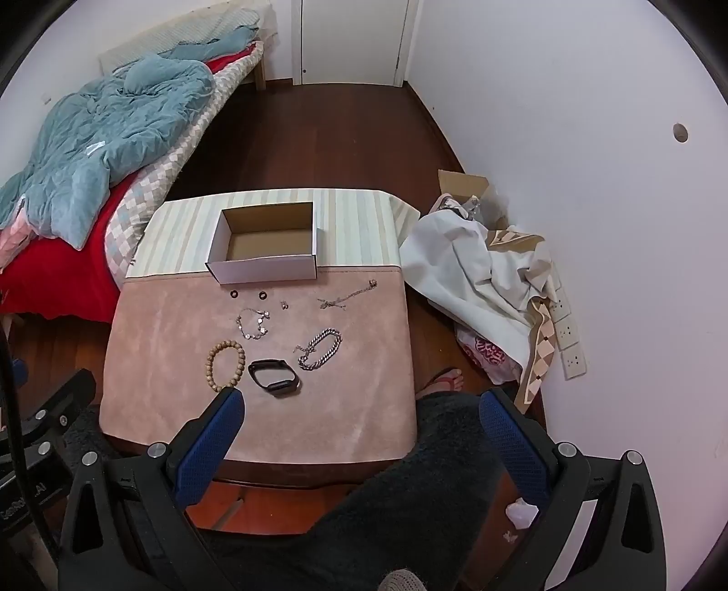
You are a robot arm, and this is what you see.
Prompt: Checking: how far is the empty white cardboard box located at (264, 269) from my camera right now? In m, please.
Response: approximately 0.437 m

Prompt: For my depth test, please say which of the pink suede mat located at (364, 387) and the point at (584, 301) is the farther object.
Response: the point at (584, 301)

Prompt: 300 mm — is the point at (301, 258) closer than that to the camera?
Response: no

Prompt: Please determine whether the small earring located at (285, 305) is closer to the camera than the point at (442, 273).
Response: yes

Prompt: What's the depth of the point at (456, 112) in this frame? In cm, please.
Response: approximately 120.0 cm

